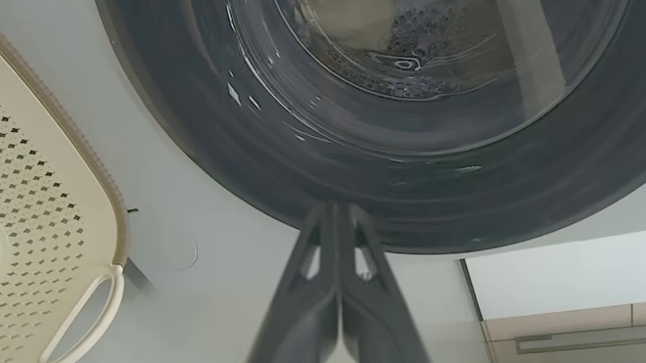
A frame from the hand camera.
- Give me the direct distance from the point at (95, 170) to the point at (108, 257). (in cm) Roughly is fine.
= 8
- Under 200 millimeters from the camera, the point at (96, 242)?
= Nope
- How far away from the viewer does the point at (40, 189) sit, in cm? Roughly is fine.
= 42
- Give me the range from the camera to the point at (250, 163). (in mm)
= 402
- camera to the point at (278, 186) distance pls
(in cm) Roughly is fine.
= 41
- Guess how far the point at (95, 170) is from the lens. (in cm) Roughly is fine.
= 41
